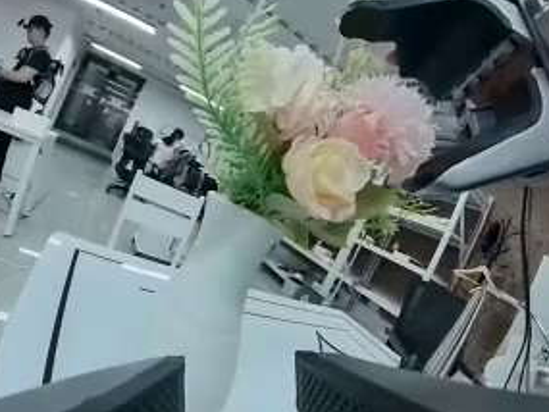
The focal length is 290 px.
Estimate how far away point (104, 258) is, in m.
0.486
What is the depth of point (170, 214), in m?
1.432
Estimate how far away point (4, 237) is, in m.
1.715
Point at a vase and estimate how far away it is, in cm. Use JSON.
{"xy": [203, 297], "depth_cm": 18.8}
